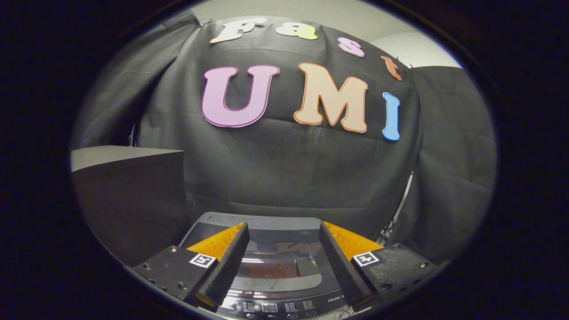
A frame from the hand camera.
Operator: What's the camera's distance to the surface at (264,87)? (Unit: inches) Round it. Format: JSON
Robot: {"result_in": 14}
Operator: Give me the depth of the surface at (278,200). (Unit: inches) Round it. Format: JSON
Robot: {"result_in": 18}
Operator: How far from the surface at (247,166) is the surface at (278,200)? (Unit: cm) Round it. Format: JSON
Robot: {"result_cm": 15}
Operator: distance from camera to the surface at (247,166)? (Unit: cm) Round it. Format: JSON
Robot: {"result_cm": 41}
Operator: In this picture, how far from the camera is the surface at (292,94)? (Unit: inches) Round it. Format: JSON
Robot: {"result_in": 15}
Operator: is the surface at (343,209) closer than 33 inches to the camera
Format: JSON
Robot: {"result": true}
